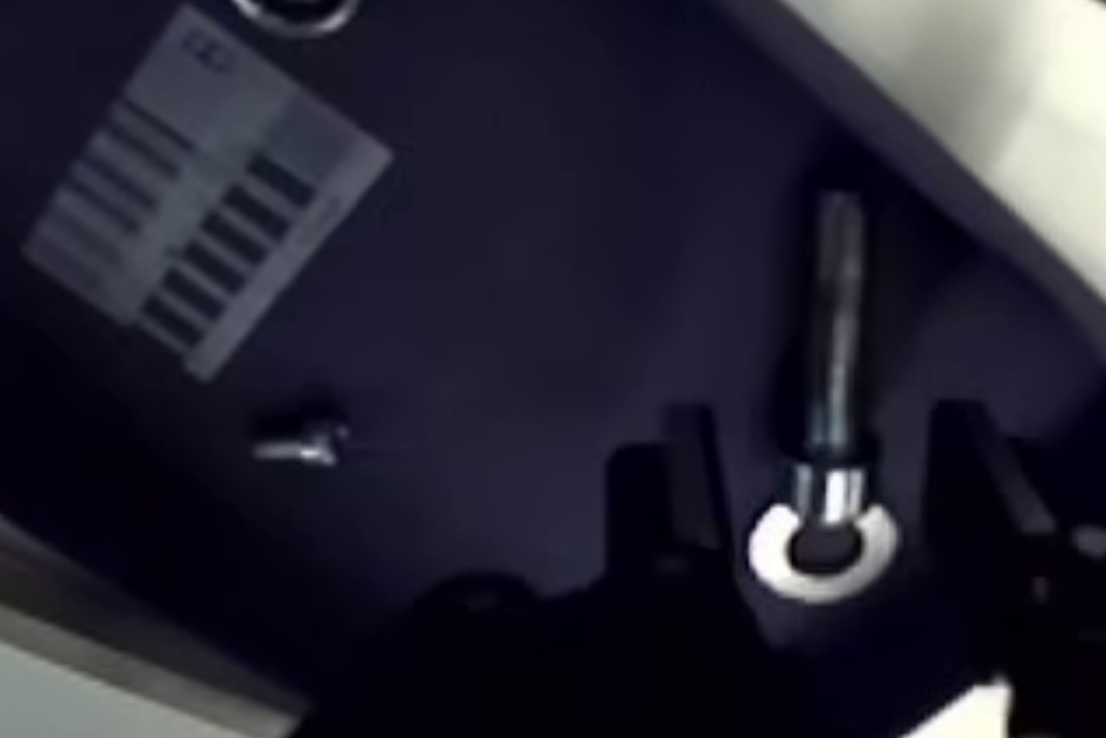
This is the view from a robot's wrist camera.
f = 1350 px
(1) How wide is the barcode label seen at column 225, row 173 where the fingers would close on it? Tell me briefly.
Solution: 0.036 m wide.
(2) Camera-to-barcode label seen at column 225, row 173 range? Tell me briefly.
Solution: Roughly 0.184 m.
